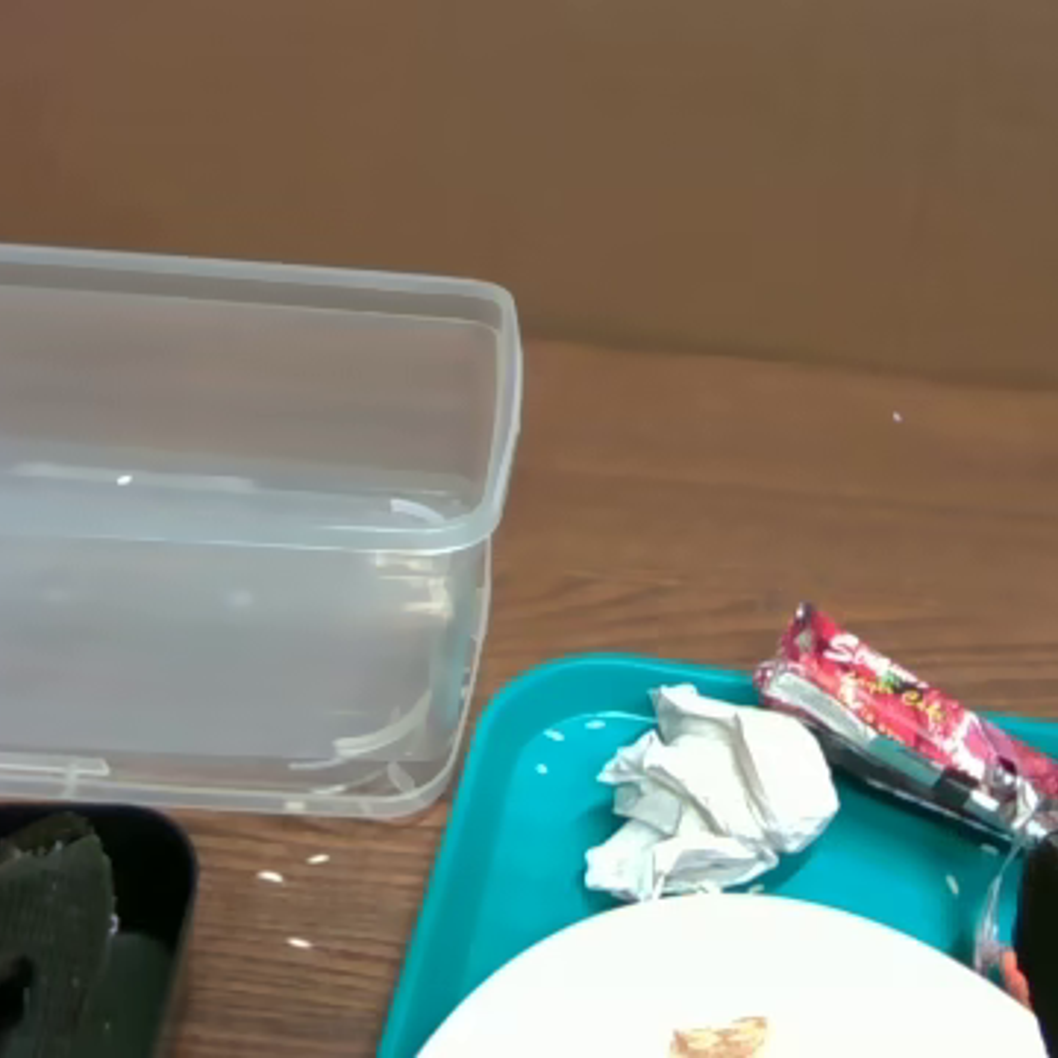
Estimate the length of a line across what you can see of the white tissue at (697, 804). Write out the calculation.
Physical span: about 6.3 cm
Endpoints: (601, 773), (810, 841)
Span in the image = sqrt((810 - 601)^2 + (841 - 773)^2) = 220 px
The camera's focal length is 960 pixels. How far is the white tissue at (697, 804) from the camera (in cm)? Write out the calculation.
Distance = focal length * physical span / span in the image = 960 * 6.3 / 220 = 27.5 cm
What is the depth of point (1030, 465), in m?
0.530
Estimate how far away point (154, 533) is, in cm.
23.5
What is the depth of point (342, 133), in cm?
55.6
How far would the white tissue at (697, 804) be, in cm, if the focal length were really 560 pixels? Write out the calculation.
Distance = focal length * physical span / span in the image = 560 * 6.3 / 220 = 16.0 cm
